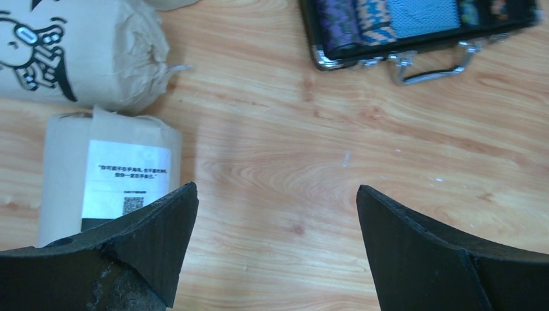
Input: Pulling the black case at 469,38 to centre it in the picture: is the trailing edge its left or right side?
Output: Right
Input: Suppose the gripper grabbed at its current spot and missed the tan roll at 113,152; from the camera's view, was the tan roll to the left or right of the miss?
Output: Left
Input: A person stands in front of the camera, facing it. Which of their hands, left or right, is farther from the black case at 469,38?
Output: Right
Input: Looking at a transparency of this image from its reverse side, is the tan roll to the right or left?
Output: Right
